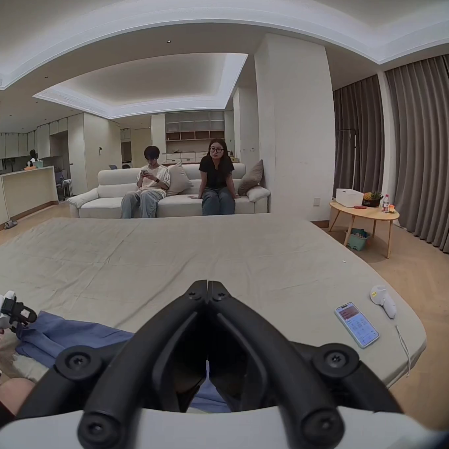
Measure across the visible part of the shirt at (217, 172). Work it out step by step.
Physical size ≈ 34.3 cm
Endpoints: (199, 170), (229, 174)
Size in the image = √((229 - 199)² + (174 - 170)²) = 30 px
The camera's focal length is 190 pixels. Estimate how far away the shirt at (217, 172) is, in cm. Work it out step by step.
Depth = focal length × physical size / size in the image = 190 × 34.3 / 30 = 217.2 cm
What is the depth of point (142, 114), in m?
5.283
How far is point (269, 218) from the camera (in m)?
1.168
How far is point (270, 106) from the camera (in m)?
1.820
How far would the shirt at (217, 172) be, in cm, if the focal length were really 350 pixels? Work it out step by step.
Depth = focal length × physical size / size in the image = 350 × 34.3 / 30 = 400.2 cm
